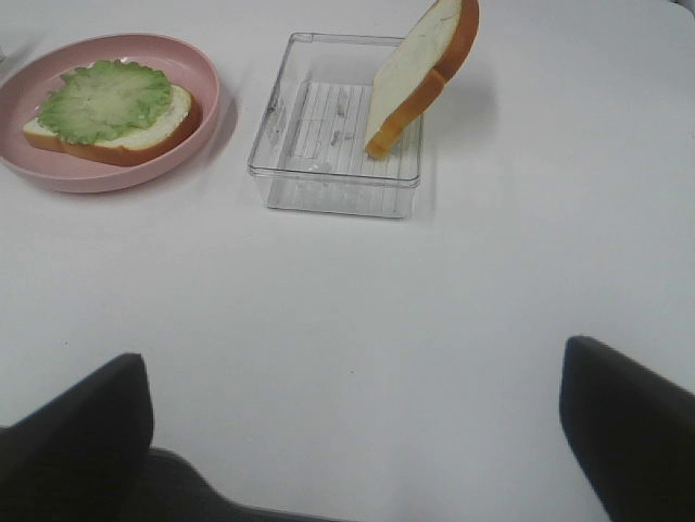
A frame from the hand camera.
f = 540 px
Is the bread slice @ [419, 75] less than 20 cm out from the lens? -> No
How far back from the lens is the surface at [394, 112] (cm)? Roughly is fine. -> I'd estimate 44 cm.
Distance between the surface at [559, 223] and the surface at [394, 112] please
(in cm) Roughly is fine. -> I get 16 cm.
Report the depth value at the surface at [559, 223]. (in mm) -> I'd estimate 431 mm.
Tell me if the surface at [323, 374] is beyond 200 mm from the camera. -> Yes
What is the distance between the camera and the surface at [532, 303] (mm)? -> Maybe 387 mm.
